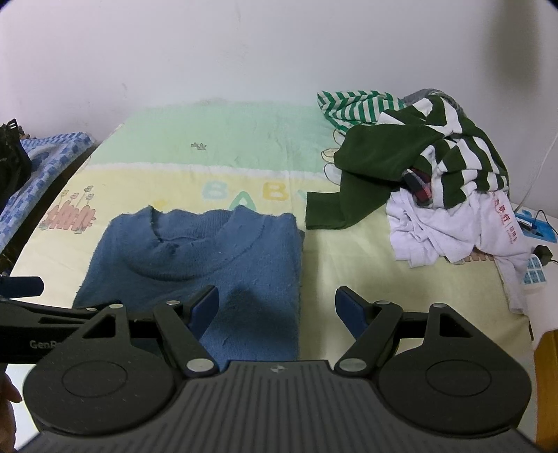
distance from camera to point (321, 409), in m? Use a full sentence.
The distance from the camera to point (321, 409) is 0.04 metres.
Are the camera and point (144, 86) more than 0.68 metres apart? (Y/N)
N
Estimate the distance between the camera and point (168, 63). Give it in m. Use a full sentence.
Seen from the camera, point (168, 63) lies at a depth of 0.45 metres.
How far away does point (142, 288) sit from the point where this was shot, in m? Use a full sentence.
The picture puts point (142, 288) at a depth of 0.18 metres.
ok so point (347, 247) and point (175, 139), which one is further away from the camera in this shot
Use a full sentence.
Out of point (347, 247) and point (175, 139), the one further from the camera is point (175, 139).
